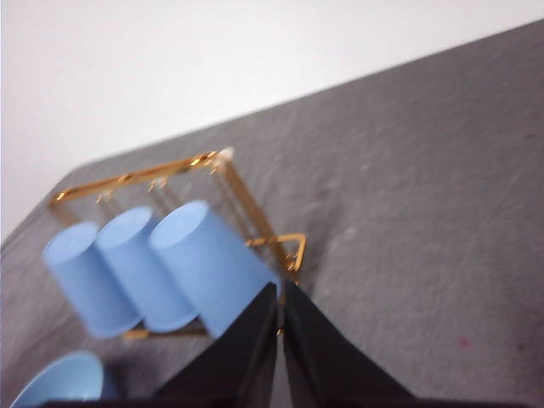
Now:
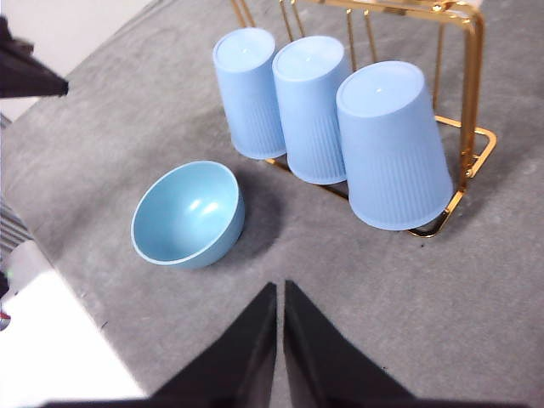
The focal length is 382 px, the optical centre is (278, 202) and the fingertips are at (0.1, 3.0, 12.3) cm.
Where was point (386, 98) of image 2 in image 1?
[185, 226]
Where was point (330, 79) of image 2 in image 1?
[146, 233]
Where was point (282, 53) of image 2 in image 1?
[104, 230]
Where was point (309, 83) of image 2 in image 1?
[129, 242]
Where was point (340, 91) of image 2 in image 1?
[152, 235]
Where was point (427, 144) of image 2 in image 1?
[233, 247]
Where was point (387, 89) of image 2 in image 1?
[185, 221]
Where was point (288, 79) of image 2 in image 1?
[111, 245]
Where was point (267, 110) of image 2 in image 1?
[109, 284]
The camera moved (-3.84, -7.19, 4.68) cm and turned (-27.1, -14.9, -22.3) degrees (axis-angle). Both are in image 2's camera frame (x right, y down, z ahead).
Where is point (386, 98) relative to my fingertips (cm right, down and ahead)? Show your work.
Same point in image 1: (185, 226)
Lens distortion: small
Without the rotation = (185, 226) rotated by (27.1, 14.9, 22.3) degrees = (316, 20)
Parallax in y = 20 - 98 = -78 px
Pixels from centre = 20 - 202 = -182 px
Depth = (focal length × move down - pixels from centre × move ahead) / parallax = (382 × (-7.19) - (-182) × 4.68) / (-78) = (-2746.58 - (-851.76)) / (-78) = -1894.82 / (-78) = 24.3 cm
Right of the camera = (x - centre x) × depth / focal length = (386 - 278) × 24.3 / 382 = 6.9 cm
Down from the camera = (y - centre y) × depth / focal length = (98 - 202) × 24.3 / 382 = -6.6 cm
Offset = (right, down, depth) - fingertips = (6.9, -6.6, 24.3) - (0.1, 3.0, 12.3) = (6.8, -9.6, 12.0) cm
Would the fingertips close on that exact spot? no
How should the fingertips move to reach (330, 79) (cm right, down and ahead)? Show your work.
Same point in image 1: (146, 233)
Lens distortion: small
Without the rotation = (146, 233) rotated by (27.1, 14.9, 22.3) degrees = (277, 14)
Parallax in y = 14 - 79 = -65 px
Pixels from centre = 14 - 202 = -188 px
Depth = (focal length × move down - pixels from centre × move ahead) / parallax = (382 × (-7.19) - (-188) × 4.68) / (-65) = (-2746.58 - (-879.84)) / (-65) = -1866.74 / (-65) = 28.7 cm
Right of the camera = (x - centre x) × depth / focal length = (330 - 278) × 28.7 / 382 = 3.9 cm
Down from the camera = (y - centre y) × depth / focal length = (79 - 202) × 28.7 / 382 = -9.2 cm
Offset = (right, down, depth) - fingertips = (3.9, -9.2, 28.7) - (0.1, 3.0, 12.3) = (3.8, -12.2, 16.4) cm
Would the fingertips close on that exact spot? no
